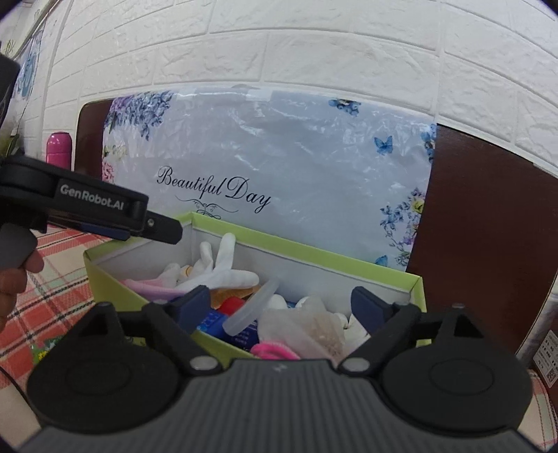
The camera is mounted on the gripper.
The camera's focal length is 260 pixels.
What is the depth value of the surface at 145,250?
Around 9.9 inches.
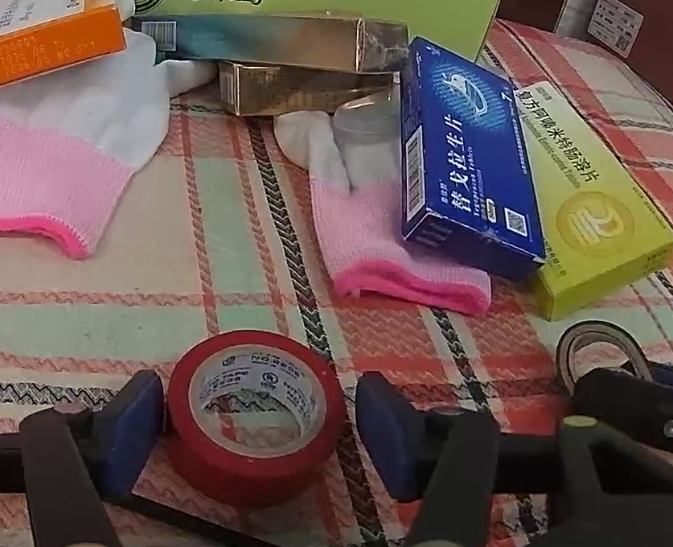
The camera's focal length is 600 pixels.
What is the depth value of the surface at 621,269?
Around 9.0 inches.
